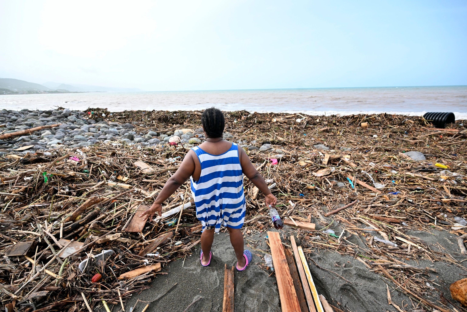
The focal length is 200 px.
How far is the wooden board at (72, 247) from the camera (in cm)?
241.8
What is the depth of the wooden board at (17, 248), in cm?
235.5
